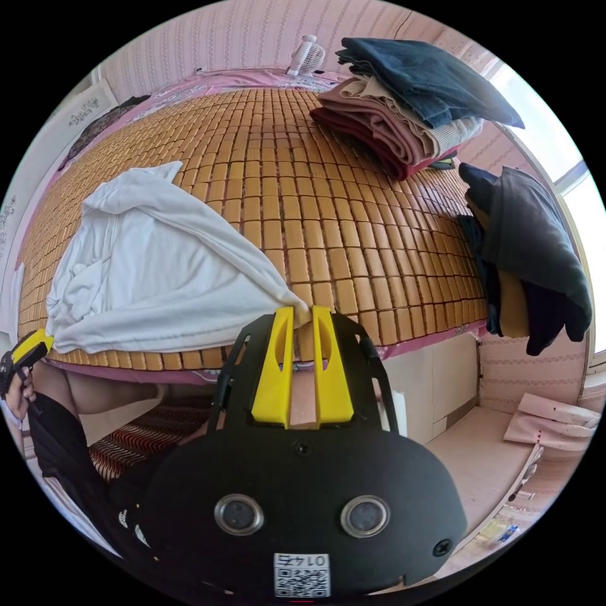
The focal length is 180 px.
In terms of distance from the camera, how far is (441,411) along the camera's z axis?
2.449 ft

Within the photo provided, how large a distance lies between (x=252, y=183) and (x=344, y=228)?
4.95 inches

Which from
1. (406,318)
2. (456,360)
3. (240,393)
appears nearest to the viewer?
(240,393)

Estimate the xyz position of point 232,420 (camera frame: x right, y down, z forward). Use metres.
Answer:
(-0.026, 0.040, 0.055)

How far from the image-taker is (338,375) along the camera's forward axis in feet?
0.236

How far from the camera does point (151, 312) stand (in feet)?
0.434

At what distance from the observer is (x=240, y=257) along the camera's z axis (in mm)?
151

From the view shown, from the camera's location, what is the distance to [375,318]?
0.175m

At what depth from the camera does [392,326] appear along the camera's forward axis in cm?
17.7

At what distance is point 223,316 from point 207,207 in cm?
11.8

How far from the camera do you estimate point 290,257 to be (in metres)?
0.170

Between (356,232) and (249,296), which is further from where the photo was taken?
(356,232)

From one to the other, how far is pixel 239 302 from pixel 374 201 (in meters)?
0.215

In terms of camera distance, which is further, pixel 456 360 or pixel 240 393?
pixel 456 360

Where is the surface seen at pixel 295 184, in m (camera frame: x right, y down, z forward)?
(-0.012, -0.157, 0.190)

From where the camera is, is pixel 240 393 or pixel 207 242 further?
pixel 207 242

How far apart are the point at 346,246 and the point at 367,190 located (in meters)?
0.109

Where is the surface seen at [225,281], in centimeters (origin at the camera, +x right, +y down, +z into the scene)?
(-7.2, -2.6, 15.0)

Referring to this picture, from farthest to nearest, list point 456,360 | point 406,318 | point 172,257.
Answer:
point 456,360 > point 406,318 > point 172,257

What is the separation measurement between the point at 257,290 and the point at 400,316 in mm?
152

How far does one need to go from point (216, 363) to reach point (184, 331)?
0.137ft

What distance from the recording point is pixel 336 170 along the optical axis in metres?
0.205

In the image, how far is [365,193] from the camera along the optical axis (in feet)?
0.674
